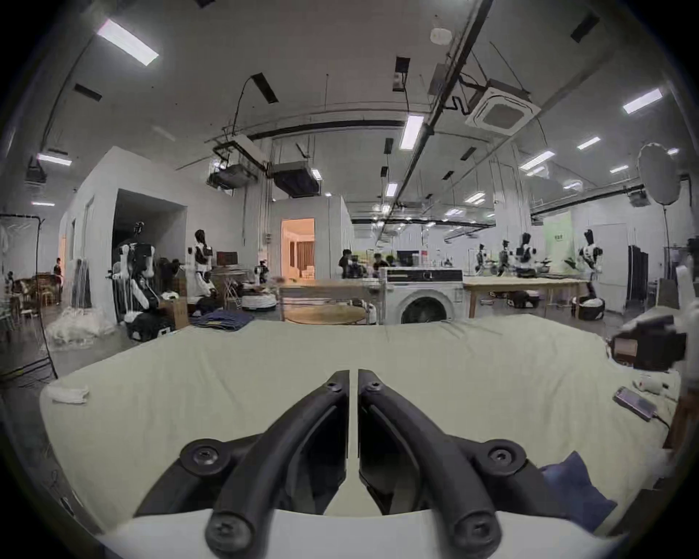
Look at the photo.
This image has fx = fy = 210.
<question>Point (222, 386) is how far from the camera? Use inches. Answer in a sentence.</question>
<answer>The z-distance from the camera to point (222, 386) is 16.3 inches.</answer>
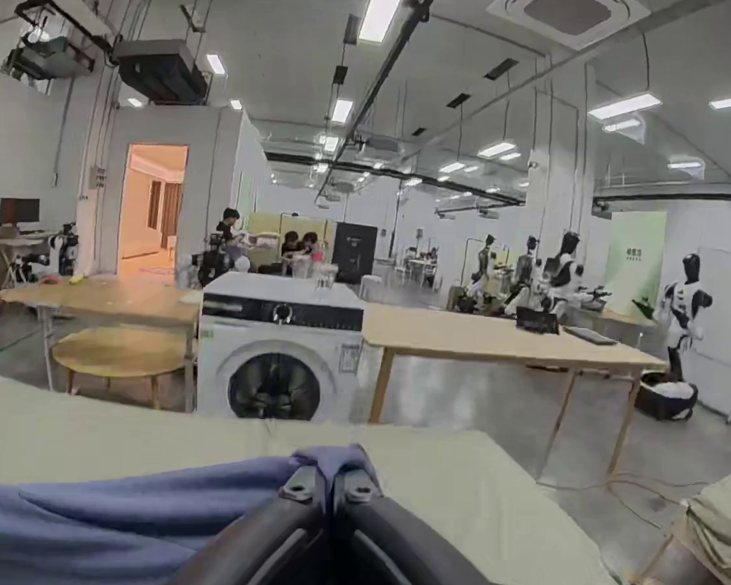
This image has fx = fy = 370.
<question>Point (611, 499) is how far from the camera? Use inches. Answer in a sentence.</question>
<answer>The z-distance from the camera to point (611, 499) is 61.2 inches.</answer>
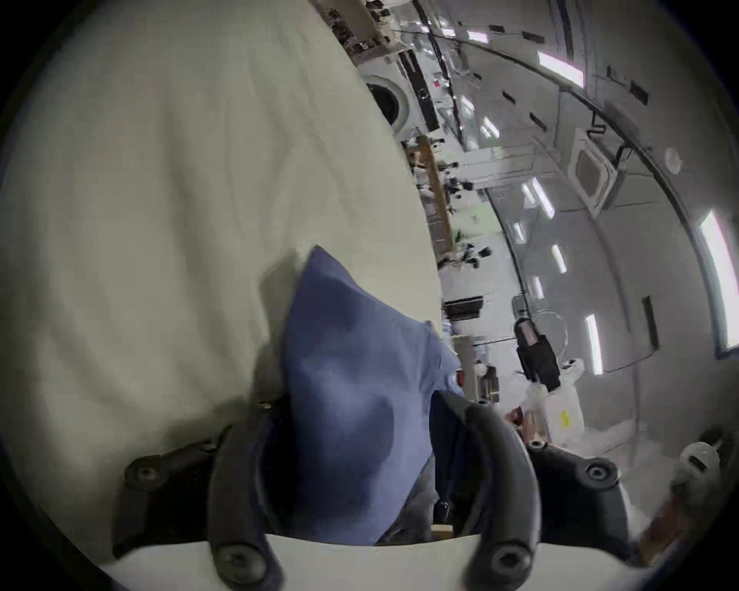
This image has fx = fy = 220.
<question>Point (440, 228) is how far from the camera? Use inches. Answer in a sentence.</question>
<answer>The z-distance from the camera to point (440, 228) is 81.2 inches.</answer>
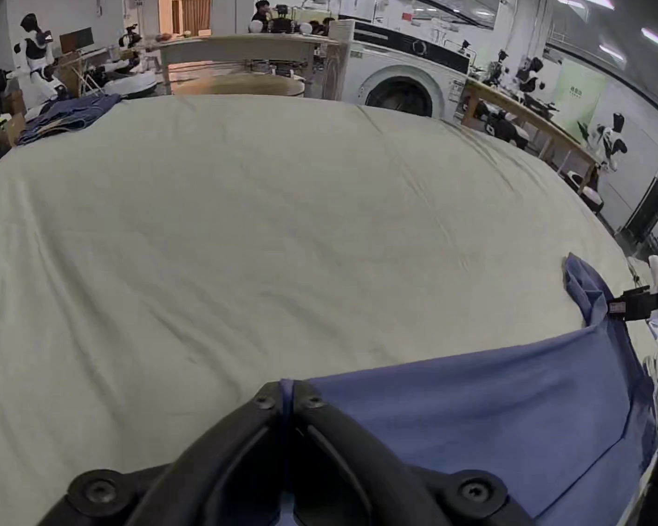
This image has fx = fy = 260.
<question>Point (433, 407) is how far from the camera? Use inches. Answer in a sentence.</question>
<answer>The z-distance from the camera to point (433, 407) is 5.9 inches.</answer>
